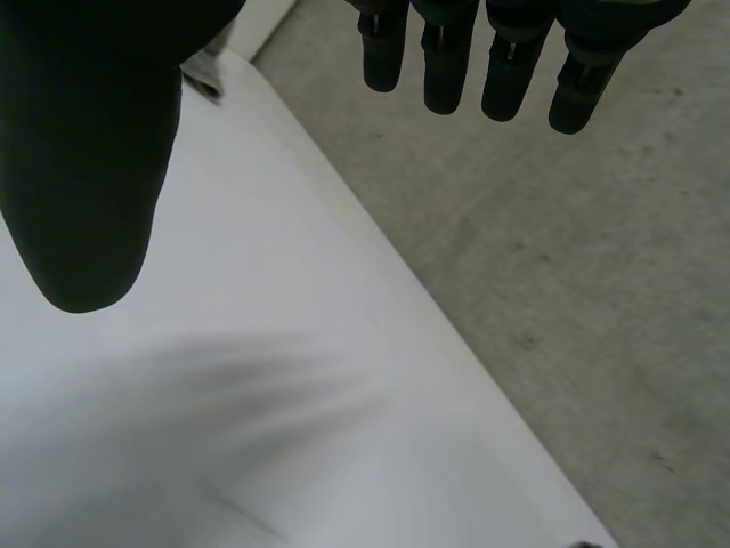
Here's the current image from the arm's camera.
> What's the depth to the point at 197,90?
22.0 in
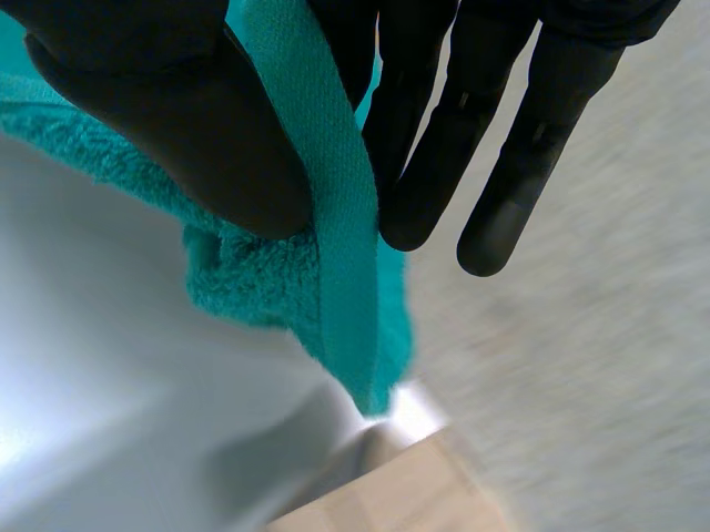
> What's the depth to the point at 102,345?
10.8 in
